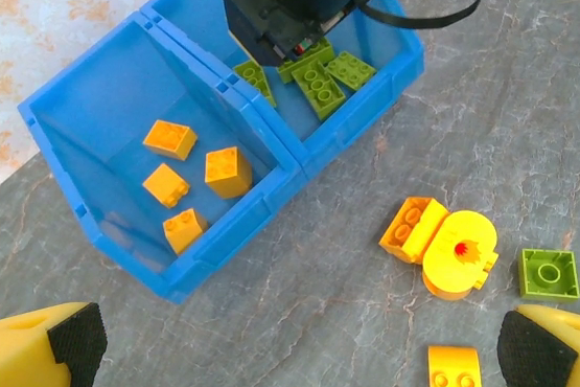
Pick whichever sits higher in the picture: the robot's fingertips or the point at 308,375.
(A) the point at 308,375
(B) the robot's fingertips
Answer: B
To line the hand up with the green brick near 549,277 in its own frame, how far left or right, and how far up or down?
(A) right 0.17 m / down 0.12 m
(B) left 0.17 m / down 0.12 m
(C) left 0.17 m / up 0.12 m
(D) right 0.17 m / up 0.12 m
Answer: A
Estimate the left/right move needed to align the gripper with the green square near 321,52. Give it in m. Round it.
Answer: Right 0.02 m.
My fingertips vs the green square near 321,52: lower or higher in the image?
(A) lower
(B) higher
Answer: A
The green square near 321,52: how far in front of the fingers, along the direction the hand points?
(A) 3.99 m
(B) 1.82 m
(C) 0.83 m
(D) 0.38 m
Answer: D
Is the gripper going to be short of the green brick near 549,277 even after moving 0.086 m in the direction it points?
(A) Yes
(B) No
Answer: A
